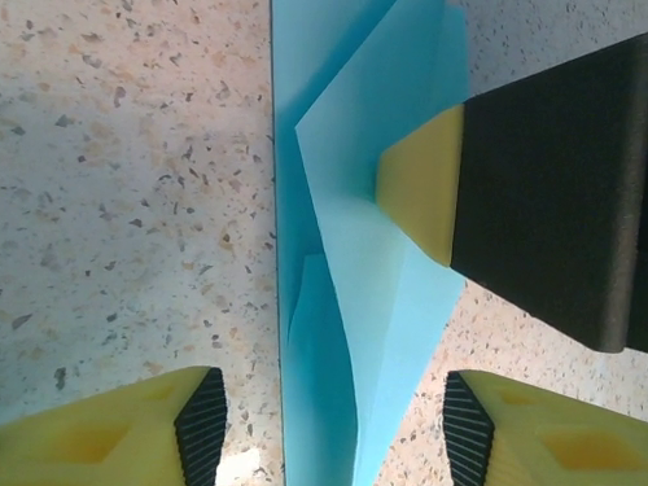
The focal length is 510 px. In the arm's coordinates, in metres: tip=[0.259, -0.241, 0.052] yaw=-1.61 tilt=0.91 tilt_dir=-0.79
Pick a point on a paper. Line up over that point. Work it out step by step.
Paper: pixel (370, 48)
Spot straight below the gripper: (220, 362)
Gap right in the picture ≈ 0.047 m
Gap up in the picture ≈ 0.096 m
Picture right, in the arm's axes = (cos(yaw), sin(yaw)) = (cos(-1.61), sin(-1.61)) = (-0.039, -0.999)
Picture up, in the arm's axes = (-sin(yaw), cos(yaw)) = (0.999, -0.039)
Move = gap right * picture right + gap up * picture up = 0.047 * (-0.039, -0.999) + 0.096 * (0.999, -0.039) = (0.094, -0.051) m
Goal = tip + move = (0.259, -0.241) + (0.094, -0.051) = (0.353, -0.292) m
Distance to move = sqrt(0.094^2 + (-0.051)^2) = 0.107 m
Lined up before the move (within 0.02 m)? 0.107 >= 0.02, so no
